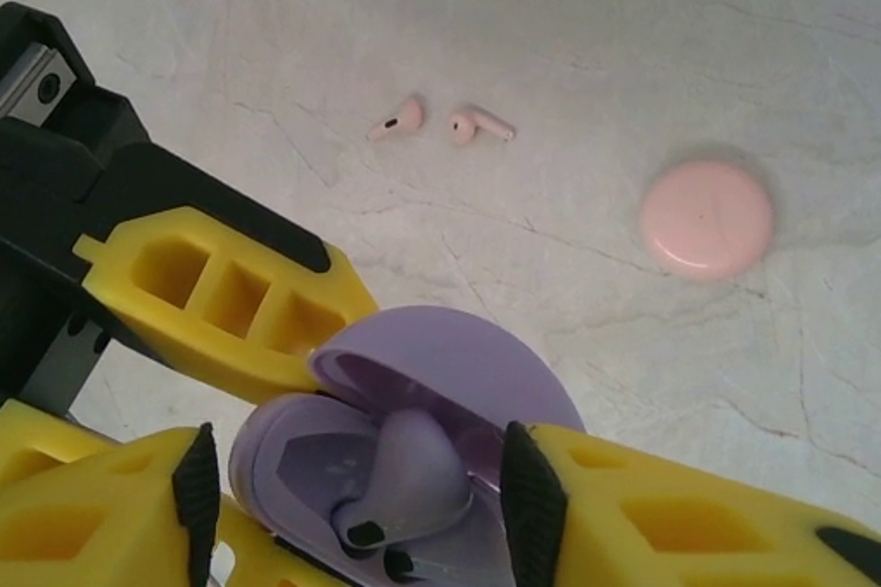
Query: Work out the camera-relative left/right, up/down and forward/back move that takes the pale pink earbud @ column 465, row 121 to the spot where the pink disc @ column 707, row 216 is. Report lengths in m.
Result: 0.086 right, then 0.045 down, then 0.062 back
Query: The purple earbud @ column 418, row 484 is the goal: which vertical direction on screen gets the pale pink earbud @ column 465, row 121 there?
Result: down
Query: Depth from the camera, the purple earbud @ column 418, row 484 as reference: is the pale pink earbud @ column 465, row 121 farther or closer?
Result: farther
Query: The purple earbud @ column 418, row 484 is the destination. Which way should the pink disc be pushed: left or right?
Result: left
